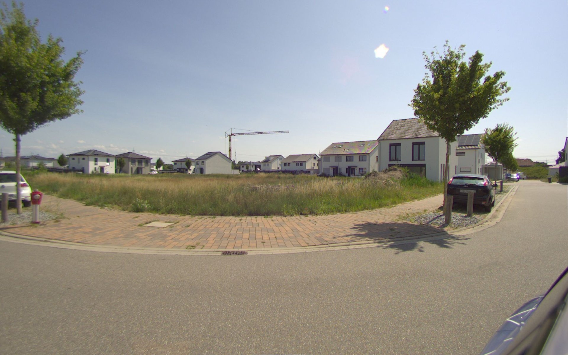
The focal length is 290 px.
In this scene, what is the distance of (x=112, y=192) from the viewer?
44.0 ft

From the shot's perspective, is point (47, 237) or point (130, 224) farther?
point (130, 224)

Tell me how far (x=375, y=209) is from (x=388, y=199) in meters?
2.21

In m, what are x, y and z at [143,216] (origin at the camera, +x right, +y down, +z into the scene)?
(-4.48, 1.35, 9.59)

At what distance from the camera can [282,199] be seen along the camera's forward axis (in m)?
10.9

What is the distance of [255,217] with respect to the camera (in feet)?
31.1

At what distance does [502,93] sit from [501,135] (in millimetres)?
18315

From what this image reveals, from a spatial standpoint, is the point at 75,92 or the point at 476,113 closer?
the point at 476,113

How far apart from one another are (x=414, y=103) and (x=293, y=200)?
559 cm

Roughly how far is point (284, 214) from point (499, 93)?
7.91m

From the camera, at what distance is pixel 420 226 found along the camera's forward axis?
828cm

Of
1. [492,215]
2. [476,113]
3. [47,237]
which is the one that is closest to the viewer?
[47,237]

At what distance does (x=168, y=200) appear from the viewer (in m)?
10.9

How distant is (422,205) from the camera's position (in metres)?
13.1

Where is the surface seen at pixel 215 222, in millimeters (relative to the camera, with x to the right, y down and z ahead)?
(-1922, 1387, 8776)

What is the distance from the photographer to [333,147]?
78603mm

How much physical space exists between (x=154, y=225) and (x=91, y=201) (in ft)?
20.5

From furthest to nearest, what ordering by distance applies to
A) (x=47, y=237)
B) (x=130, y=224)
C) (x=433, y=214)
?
(x=433, y=214) > (x=130, y=224) > (x=47, y=237)

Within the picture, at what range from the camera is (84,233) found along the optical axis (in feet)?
24.2

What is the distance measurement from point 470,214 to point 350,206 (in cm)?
413

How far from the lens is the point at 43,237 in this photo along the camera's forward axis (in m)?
6.96

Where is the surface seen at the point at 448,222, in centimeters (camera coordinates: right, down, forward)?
(510, 140, 892)

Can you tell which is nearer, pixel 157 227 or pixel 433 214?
pixel 157 227
